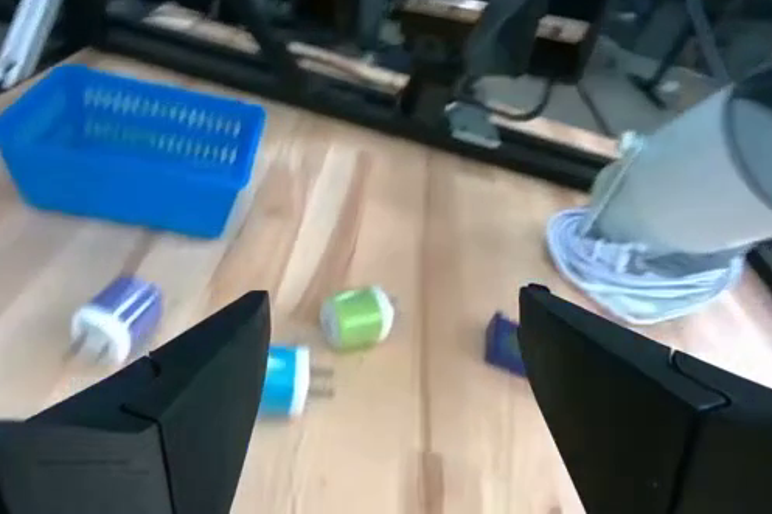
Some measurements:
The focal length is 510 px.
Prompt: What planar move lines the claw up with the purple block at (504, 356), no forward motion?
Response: I'd say 82 mm to the right and 131 mm down.

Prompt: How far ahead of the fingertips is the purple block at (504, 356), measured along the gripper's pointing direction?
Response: Approx. 177 mm.

